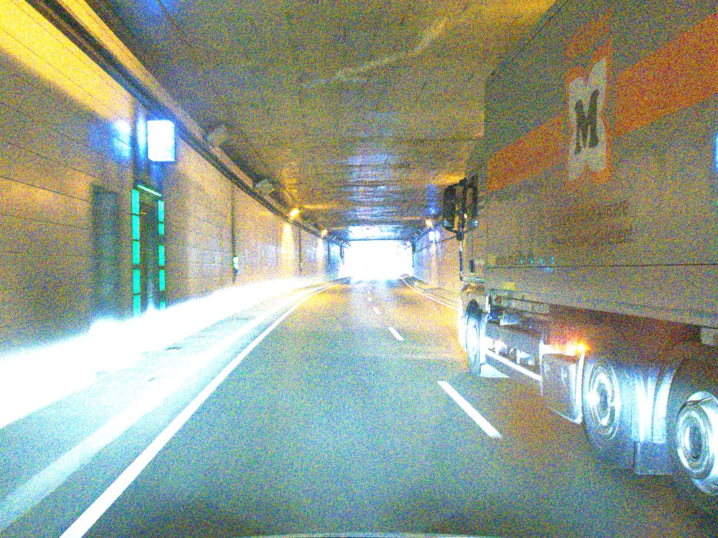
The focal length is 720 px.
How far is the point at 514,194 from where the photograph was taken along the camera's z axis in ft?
27.6

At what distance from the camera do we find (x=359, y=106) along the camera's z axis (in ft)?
48.9

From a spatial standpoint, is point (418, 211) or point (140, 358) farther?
point (418, 211)

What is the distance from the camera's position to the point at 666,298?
15.6 ft

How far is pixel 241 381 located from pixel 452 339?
6.84 m

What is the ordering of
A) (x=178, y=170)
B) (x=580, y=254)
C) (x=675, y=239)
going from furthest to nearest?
(x=178, y=170) → (x=580, y=254) → (x=675, y=239)

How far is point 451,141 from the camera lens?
763 inches

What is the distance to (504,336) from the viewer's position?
8.65 metres

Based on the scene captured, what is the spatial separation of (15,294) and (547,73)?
534cm

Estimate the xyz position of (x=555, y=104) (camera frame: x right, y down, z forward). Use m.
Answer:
(1.89, -1.51, 6.99)

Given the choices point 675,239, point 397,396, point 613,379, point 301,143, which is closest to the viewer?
point 675,239

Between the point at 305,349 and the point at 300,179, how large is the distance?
1422 cm

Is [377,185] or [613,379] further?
[377,185]

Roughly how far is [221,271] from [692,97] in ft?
48.2

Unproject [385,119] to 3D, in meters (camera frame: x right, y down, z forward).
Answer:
(0.60, -3.18, 16.12)

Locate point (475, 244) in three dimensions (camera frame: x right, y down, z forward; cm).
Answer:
(172, -35, 1078)

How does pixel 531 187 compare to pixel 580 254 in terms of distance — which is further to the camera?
pixel 531 187

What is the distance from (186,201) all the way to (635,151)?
397 inches

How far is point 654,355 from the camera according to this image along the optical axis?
5215 mm

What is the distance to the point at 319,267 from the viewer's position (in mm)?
60152

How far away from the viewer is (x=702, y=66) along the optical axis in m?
4.37

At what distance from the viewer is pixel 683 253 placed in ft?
15.0

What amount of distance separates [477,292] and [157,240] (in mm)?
5322
